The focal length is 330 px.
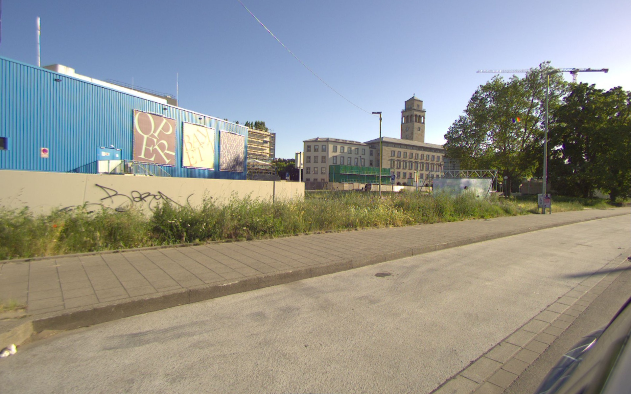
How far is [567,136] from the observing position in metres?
46.2

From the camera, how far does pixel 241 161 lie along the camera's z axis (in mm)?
40592

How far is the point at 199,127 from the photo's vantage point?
3441 cm

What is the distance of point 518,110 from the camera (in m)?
51.9

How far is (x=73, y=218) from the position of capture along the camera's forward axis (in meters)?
6.45

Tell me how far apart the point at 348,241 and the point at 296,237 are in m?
1.23

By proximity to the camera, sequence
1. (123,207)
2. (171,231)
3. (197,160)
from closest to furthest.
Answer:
(171,231), (123,207), (197,160)

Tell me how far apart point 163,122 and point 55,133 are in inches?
356

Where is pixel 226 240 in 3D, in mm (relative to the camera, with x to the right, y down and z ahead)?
(-1836, 980, 7034)

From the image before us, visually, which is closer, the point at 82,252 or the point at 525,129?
the point at 82,252

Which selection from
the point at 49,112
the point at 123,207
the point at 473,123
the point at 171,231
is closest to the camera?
the point at 171,231

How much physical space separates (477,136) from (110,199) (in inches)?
2410

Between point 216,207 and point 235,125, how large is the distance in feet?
106

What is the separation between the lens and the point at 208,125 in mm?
35609

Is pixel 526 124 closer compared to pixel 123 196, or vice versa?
pixel 123 196

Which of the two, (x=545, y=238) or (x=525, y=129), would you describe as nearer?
(x=545, y=238)

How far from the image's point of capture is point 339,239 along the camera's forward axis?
784cm

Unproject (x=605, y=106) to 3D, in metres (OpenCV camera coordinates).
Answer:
(36.66, -10.43, 40.65)

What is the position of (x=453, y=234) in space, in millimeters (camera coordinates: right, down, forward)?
(4084, 1141, 9376)

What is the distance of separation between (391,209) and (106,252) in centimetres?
891

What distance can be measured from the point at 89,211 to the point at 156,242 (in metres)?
1.75

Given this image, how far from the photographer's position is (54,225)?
5668mm

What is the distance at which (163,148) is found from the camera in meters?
30.4
